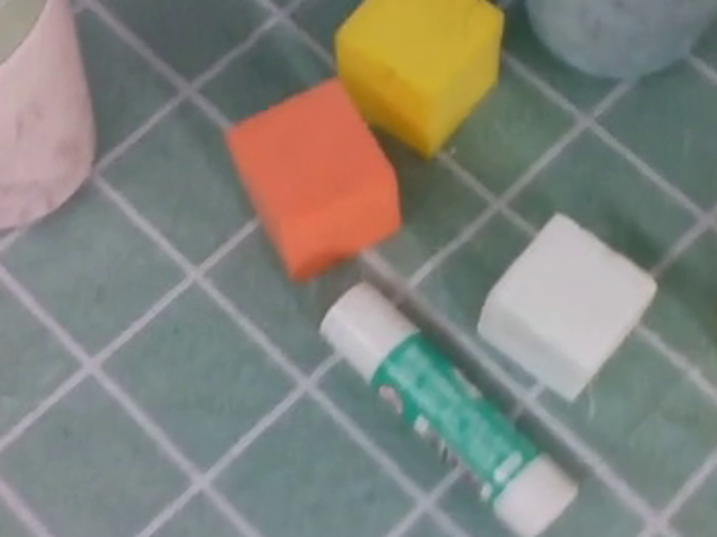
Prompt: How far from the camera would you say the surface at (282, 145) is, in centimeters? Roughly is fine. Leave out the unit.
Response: 35

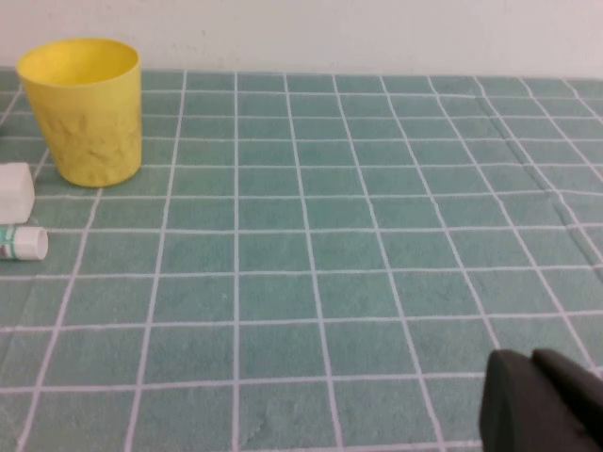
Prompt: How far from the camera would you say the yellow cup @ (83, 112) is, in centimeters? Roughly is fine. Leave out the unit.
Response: 37

